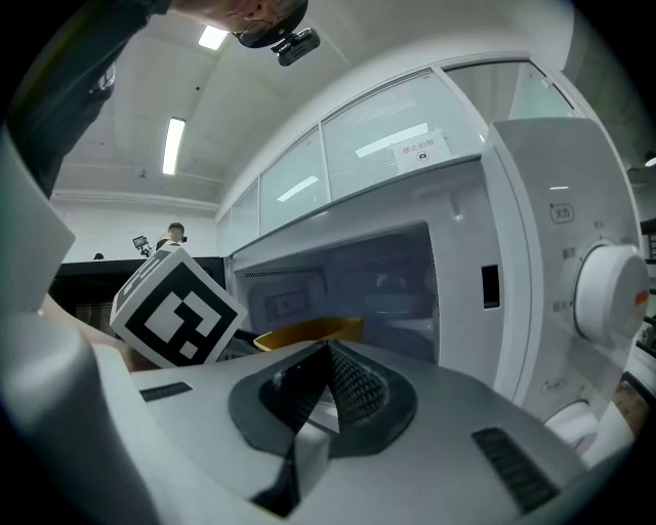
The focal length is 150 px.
**For this image, determine the depth of pixel column 267, row 324. No need to be exact. Tell me briefly.**
Roughly 12 inches from the viewpoint.

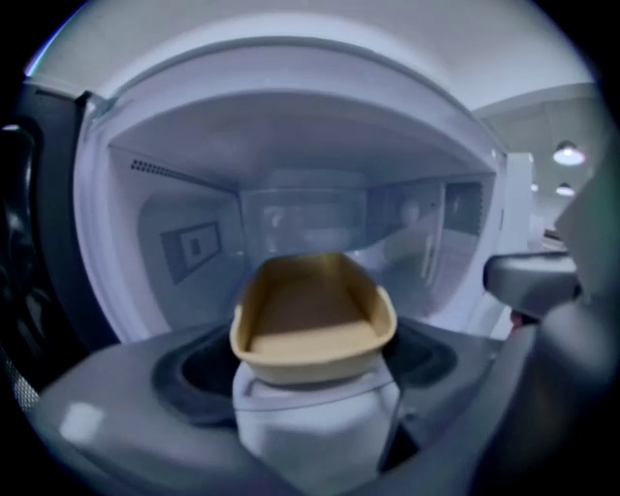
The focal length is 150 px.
**For this image, determine the depth of pixel column 387, row 238. No need to be exact. Tell me briefly.**
Roughly 10 inches from the viewpoint.

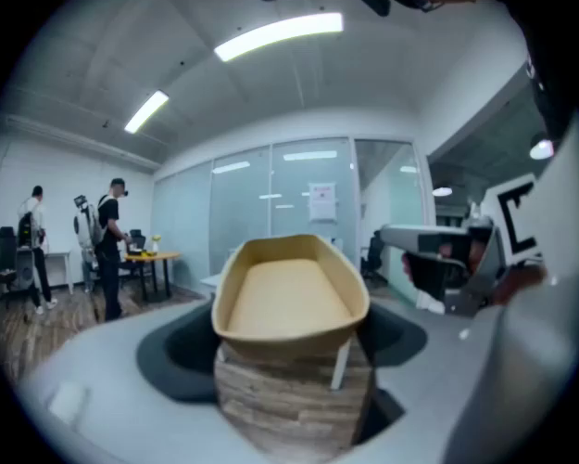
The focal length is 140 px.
**For this image, determine the depth of pixel column 243, row 147. No need to be exact. Tell me briefly.**
Roughly 75 inches from the viewpoint.

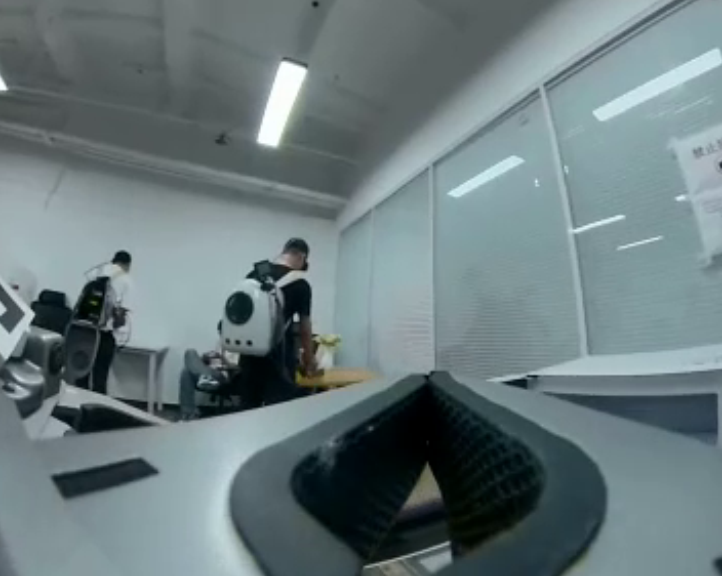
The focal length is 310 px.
**For this image, determine the depth of pixel column 544, row 60. No need to be exact. Tell me briefly.**
Roughly 47 inches from the viewpoint.

